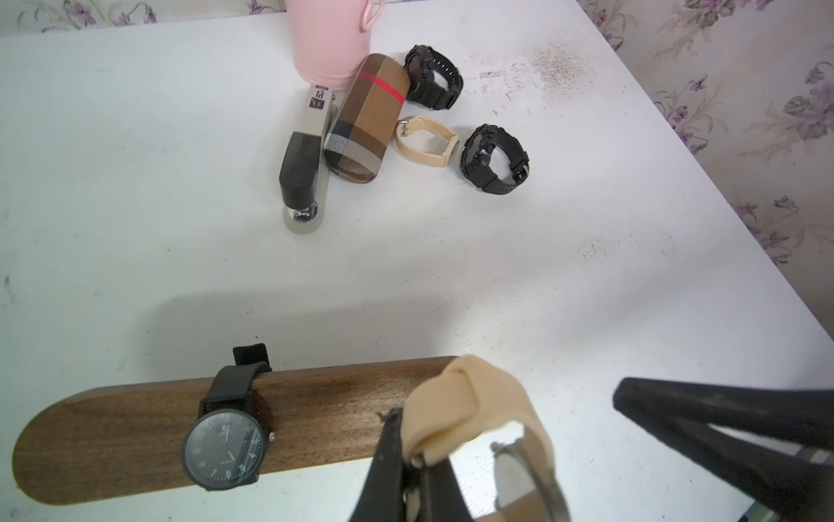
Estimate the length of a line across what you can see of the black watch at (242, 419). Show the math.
Real size ≈ 3.8 cm
Endpoints: (199, 403), (268, 430)
Size in the image = √((268 − 199)² + (430 − 403)²) = 74 px
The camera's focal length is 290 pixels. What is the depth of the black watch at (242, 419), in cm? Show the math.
Depth = focal length × real size / size in the image = 290 × 3.8 / 74 = 14.9 cm
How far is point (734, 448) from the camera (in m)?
0.083
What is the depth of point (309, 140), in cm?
26.4
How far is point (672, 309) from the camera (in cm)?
35.2
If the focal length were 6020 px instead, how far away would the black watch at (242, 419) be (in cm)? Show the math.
Depth = focal length × real size / size in the image = 6020 × 3.8 / 74 = 309.1 cm
